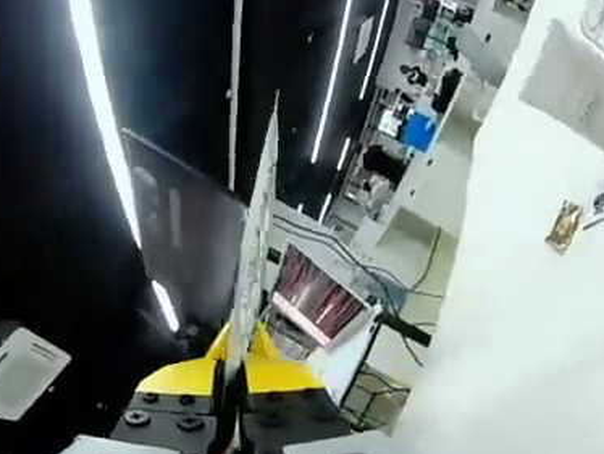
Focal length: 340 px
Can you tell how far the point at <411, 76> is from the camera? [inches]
212.1 in
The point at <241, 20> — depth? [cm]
260.9 cm
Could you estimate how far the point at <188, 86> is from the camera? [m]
2.614 m
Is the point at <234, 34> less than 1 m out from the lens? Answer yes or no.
no
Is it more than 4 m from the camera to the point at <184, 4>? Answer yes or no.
no
